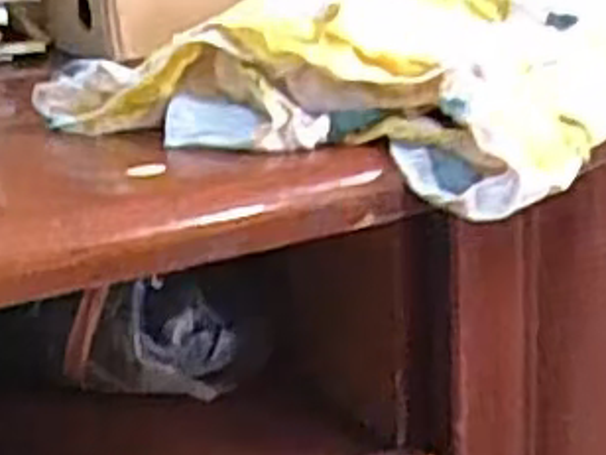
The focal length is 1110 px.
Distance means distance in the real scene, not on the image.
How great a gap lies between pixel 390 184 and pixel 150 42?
0.988 ft

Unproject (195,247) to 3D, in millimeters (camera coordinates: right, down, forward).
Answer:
(-38, 7, 393)

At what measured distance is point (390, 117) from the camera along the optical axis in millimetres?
450

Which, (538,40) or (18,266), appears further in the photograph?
(538,40)

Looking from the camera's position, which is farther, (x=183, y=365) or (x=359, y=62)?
(x=183, y=365)

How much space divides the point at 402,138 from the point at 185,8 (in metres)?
0.30

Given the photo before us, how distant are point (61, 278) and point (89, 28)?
0.39 m

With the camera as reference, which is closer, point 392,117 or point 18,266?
point 18,266

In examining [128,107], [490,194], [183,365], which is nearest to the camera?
[490,194]

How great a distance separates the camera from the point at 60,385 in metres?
0.69

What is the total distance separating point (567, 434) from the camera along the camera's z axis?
2.273ft

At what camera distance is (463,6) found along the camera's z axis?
1.711ft

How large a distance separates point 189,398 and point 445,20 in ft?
1.00

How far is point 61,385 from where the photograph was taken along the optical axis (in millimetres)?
694

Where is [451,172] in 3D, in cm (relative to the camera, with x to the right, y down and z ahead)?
(5.8, -2.2, 44.1)

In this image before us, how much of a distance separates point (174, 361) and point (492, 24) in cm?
28.6

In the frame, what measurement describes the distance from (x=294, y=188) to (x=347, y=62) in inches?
2.22

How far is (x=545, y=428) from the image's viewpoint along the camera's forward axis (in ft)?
2.22

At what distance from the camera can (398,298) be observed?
703mm

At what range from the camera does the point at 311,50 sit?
0.44 meters

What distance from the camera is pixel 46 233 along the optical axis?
0.37m

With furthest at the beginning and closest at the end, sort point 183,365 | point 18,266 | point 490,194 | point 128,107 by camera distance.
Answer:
point 183,365
point 128,107
point 490,194
point 18,266

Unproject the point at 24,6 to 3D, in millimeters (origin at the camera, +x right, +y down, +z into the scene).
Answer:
(-184, -146, 720)
